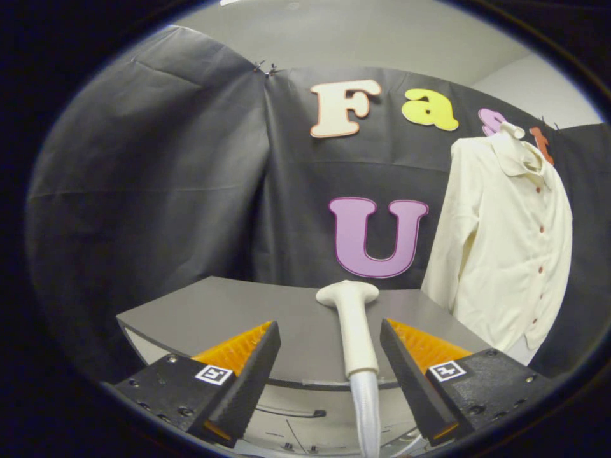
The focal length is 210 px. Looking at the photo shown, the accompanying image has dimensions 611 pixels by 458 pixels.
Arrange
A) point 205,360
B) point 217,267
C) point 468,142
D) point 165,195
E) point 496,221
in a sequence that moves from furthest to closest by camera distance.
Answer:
point 217,267
point 165,195
point 468,142
point 496,221
point 205,360

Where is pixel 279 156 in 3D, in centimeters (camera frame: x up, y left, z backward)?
(27.0, 9.2, -64.4)

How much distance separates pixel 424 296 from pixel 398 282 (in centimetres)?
25.5

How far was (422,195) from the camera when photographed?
55.6 centimetres

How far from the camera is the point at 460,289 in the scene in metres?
0.259

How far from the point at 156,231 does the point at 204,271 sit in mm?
167

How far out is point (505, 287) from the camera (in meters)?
0.227

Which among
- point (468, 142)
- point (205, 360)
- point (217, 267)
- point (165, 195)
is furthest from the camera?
point (217, 267)

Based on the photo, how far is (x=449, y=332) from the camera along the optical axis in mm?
197

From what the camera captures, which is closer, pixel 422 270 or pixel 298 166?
pixel 422 270

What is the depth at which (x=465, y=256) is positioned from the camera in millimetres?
265

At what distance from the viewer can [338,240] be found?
2.141 feet

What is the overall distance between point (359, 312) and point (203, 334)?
20.5cm

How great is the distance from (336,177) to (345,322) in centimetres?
52.1

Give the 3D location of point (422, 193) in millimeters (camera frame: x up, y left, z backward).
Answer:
(129, -352, -557)

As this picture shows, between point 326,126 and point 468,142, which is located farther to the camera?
point 326,126

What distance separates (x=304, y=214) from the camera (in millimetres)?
666

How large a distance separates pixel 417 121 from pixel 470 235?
22.73 inches

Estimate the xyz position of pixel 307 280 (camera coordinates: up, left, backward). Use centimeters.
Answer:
(-19.8, -0.2, -67.8)

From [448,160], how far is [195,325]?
2.698 feet

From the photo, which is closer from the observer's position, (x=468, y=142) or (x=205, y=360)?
(x=205, y=360)

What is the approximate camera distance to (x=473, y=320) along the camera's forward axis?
0.767ft

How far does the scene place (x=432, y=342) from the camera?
89 millimetres
